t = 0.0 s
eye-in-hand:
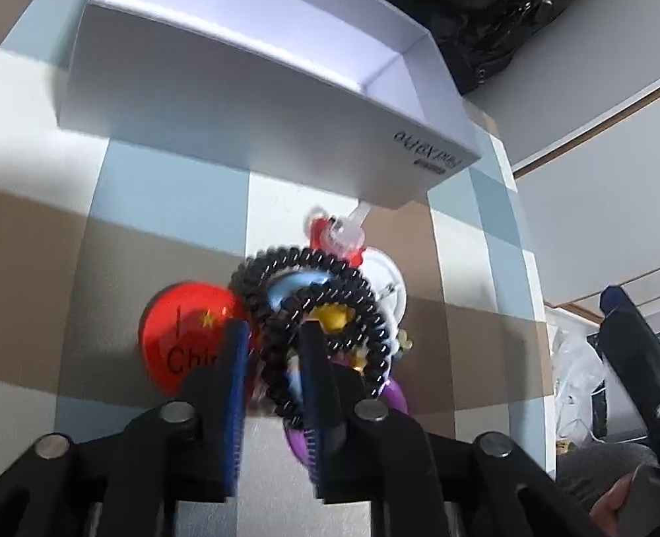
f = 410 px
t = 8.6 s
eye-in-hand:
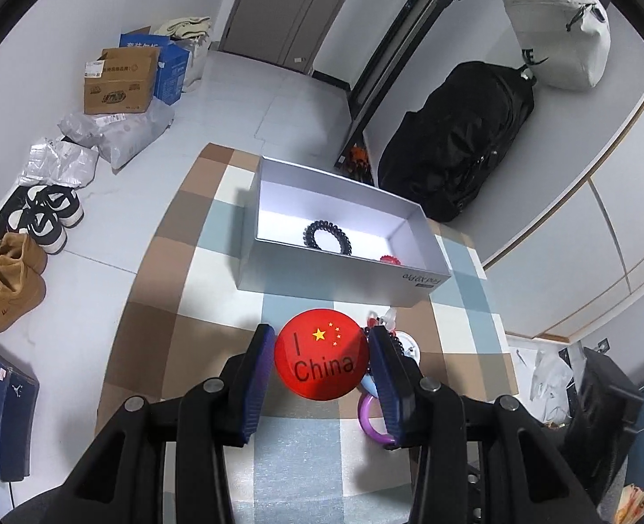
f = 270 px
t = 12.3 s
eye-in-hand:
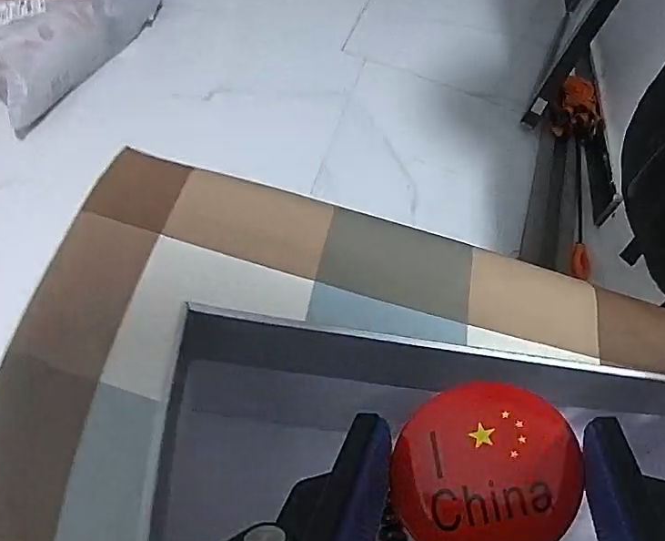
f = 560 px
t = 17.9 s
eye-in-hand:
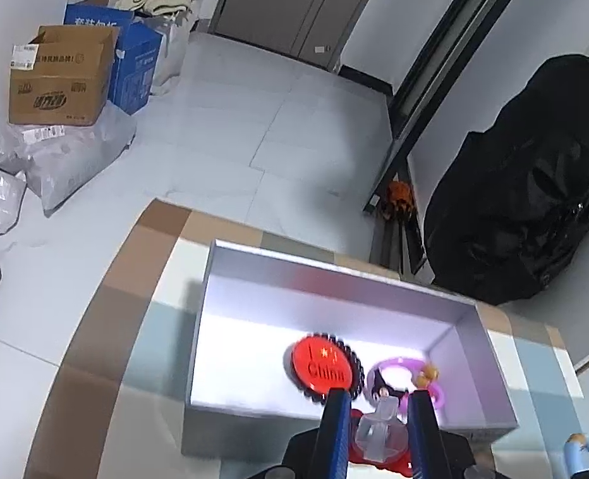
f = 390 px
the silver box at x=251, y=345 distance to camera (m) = 0.24
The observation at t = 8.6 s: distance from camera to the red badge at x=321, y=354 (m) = 0.11
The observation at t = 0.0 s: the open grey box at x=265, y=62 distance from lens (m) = 0.11
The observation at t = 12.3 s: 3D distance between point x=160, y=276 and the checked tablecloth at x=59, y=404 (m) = 0.06
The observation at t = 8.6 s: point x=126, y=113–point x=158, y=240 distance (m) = 0.88
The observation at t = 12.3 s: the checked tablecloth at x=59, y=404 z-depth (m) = 0.16
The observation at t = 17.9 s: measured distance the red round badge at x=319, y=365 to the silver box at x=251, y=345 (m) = 0.04
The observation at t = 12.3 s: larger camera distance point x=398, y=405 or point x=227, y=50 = point x=227, y=50
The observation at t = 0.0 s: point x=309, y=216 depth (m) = 0.19
